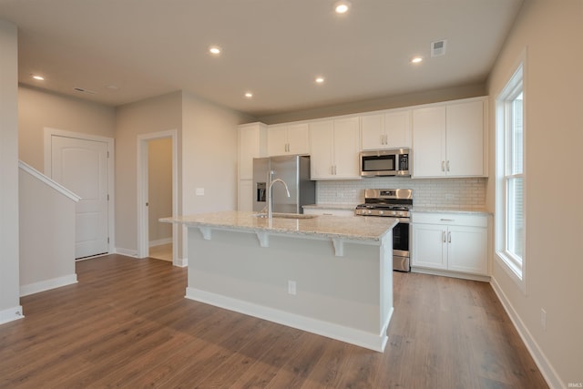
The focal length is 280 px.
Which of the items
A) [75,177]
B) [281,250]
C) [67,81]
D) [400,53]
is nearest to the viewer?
[281,250]

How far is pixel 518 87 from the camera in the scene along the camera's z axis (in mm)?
2662

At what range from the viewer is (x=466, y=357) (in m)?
1.99

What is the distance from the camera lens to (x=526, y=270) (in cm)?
215

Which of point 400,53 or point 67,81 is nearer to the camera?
point 400,53

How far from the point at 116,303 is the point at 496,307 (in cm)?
384

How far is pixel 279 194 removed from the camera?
4887 millimetres

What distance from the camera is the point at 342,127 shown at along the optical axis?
4.70 metres

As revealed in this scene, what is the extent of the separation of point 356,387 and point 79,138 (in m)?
5.38

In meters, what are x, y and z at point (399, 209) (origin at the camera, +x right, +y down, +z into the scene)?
(1.55, 0.21, 4.06)

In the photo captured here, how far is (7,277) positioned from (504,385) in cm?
394

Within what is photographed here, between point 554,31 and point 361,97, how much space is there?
3000 millimetres

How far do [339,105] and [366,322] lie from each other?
12.8ft

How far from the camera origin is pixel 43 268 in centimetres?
332

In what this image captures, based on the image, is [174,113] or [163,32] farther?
[174,113]

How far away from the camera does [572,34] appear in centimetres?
149

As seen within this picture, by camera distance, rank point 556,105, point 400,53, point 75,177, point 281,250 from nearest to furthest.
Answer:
point 556,105 → point 281,250 → point 400,53 → point 75,177

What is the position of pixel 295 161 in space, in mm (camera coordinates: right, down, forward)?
(68, -542, 4676)

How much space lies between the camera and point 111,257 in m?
4.90

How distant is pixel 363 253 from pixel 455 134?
2.80m

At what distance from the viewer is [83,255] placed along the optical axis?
189 inches

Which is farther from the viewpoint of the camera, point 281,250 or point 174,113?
point 174,113

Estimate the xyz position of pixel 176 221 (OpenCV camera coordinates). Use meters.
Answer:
(-1.06, 0.25, 2.61)
